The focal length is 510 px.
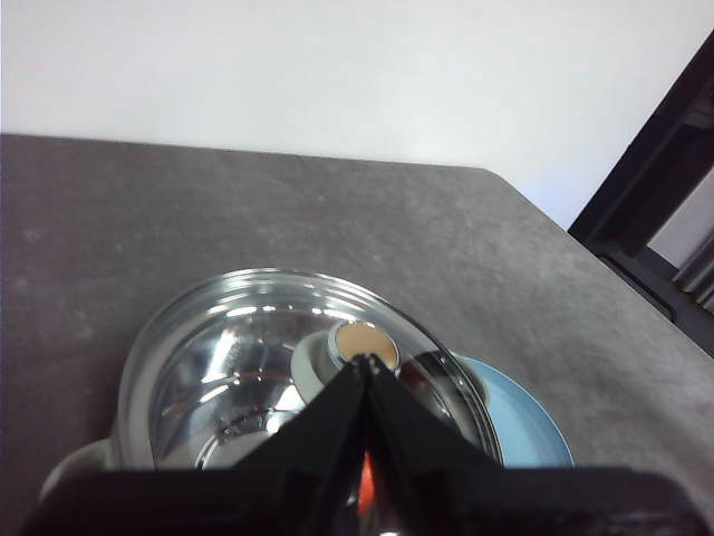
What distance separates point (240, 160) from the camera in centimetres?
79.5

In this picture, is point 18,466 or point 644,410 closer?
point 18,466

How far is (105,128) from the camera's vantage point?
678mm

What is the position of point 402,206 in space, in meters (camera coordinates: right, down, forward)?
(0.065, -0.110, 0.888)

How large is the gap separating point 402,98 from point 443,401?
68.4 centimetres

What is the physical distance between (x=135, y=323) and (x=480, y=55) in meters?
0.78

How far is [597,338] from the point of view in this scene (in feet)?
2.58

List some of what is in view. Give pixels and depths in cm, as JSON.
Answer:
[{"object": "lid", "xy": [223, 370], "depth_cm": 35.9}, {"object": "knob", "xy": [359, 343], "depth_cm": 29.2}]

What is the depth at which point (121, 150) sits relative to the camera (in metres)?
0.69

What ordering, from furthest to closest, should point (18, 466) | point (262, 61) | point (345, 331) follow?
point (262, 61)
point (18, 466)
point (345, 331)

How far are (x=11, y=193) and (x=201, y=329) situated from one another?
1.205 ft

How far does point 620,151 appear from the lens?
1433mm

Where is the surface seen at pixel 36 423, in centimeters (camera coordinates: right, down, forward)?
(-24.6, 11.6, 37.9)

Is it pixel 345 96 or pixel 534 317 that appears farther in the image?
pixel 345 96

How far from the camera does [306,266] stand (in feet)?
2.14

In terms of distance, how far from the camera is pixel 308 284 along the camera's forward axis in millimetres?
397

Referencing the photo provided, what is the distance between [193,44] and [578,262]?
2.509 feet

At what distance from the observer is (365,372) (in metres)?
0.12
